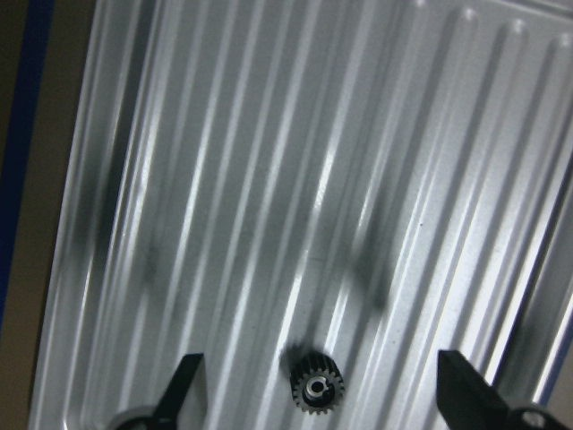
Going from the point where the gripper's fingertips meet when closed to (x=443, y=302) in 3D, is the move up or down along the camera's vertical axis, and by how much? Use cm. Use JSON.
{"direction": "up", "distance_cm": 2.1}

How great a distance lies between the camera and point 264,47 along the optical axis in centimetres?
16.1

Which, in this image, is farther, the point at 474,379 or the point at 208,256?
the point at 208,256

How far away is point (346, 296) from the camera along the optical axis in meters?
0.18

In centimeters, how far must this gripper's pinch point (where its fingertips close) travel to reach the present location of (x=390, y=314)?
3.9

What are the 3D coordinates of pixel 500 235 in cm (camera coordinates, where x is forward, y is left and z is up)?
(17.1, -8.7, -0.8)

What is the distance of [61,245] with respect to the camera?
173 mm

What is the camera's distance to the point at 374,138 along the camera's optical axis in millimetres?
166

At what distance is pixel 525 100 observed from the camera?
16.3cm

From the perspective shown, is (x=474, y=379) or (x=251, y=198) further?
(x=251, y=198)

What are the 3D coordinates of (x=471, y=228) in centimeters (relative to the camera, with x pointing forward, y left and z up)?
(17.1, -7.5, -0.6)

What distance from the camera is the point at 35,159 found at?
16.9 cm

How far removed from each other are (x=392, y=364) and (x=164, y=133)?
0.447 ft

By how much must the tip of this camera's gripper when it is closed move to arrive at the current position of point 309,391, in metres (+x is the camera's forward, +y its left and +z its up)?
(0.013, 0.003, -0.015)

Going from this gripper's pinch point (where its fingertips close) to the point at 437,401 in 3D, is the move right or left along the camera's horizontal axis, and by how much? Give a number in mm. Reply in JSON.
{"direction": "right", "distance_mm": 35}

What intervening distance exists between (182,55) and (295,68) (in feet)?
0.15

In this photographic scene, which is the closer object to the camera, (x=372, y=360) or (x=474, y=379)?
(x=474, y=379)

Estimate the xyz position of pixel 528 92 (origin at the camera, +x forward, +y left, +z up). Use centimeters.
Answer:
(16.2, -9.4, 4.8)

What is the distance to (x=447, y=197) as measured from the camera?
16.9 cm

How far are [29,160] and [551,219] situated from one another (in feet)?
0.70

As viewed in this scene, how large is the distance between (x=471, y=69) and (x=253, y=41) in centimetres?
8.5

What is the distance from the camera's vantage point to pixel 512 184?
0.550 feet

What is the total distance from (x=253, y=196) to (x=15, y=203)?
0.10 metres

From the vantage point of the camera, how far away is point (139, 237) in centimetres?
17.3

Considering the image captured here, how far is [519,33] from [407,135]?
5.7cm
